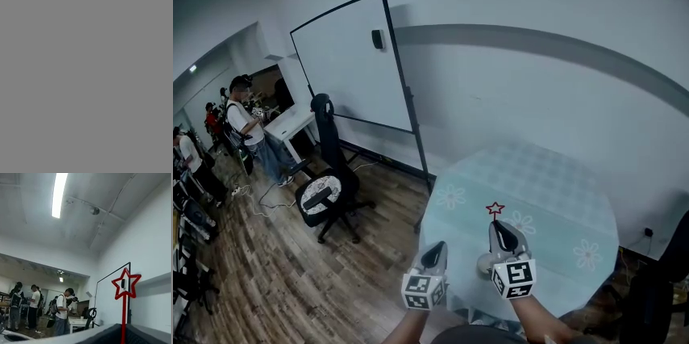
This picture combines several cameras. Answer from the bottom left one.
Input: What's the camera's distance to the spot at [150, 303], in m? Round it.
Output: approx. 0.83 metres
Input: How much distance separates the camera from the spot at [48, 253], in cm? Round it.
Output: approx. 313 centimetres
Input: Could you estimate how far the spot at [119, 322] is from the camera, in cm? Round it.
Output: approx. 88 centimetres
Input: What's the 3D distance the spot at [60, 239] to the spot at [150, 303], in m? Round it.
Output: approx. 3.28 metres
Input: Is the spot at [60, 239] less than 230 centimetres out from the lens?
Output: no
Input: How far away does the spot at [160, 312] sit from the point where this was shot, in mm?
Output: approx. 646 millimetres
